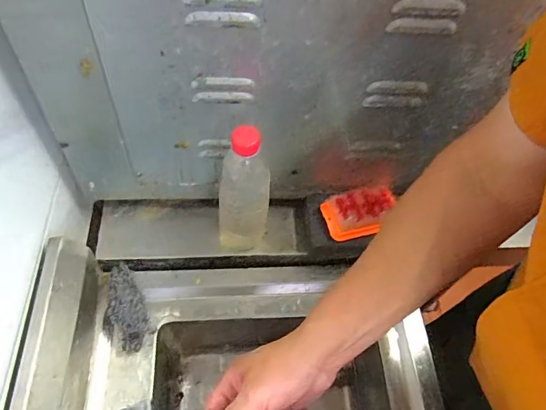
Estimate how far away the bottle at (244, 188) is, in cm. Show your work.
Opposite edges: (244, 125), (244, 251)
True size across the line of sight ≈ 16.8 cm
Size in pixels = 251 − 125 = 126 px
Focal length ≈ 440 px
Distance = focal length × true size ÷ size in pixels = 440 × 16.8 ÷ 126 = 58.7 cm
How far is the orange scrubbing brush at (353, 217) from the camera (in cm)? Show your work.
Opposite edges: (322, 216), (395, 198)
True size across the line of sight ≈ 10.9 cm
Size in pixels = √((395 − 322)² + (216 − 198)²) = 75 px
Distance = focal length × true size ÷ size in pixels = 440 × 10.9 ÷ 75 = 63.9 cm
